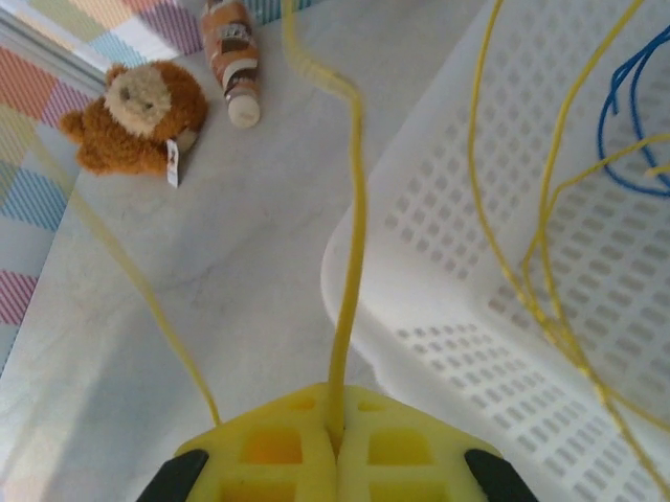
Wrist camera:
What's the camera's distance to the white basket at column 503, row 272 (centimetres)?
24.9

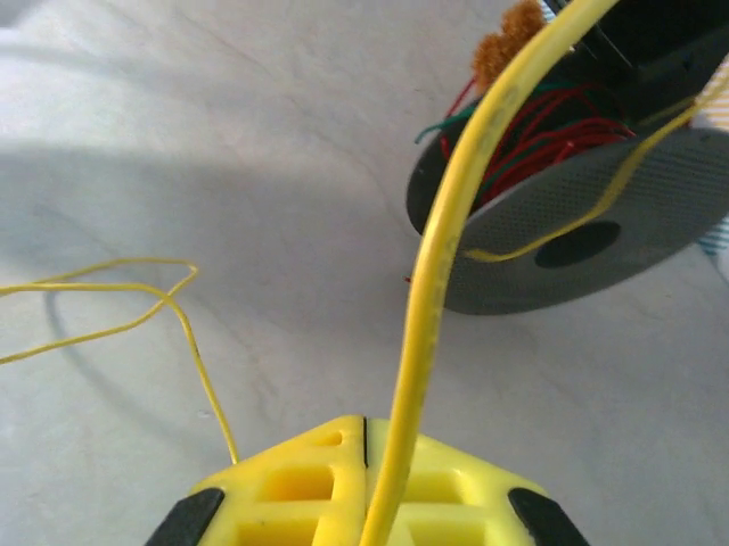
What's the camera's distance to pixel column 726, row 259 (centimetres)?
48.2

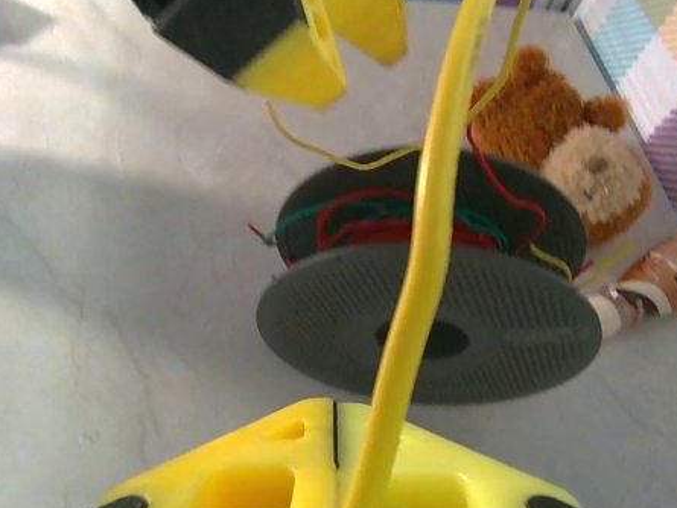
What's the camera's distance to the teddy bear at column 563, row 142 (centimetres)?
50.6

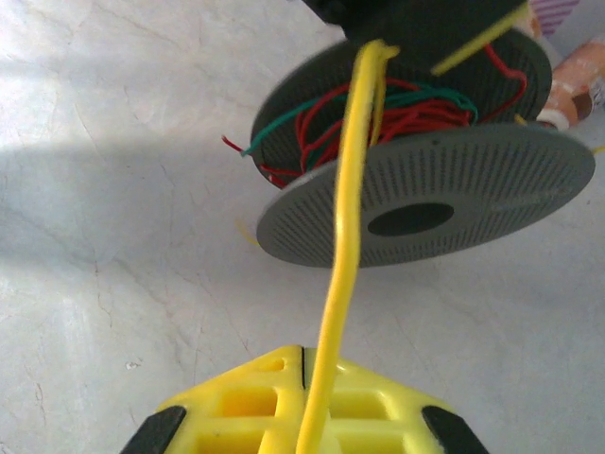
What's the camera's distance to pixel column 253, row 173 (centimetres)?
36.4

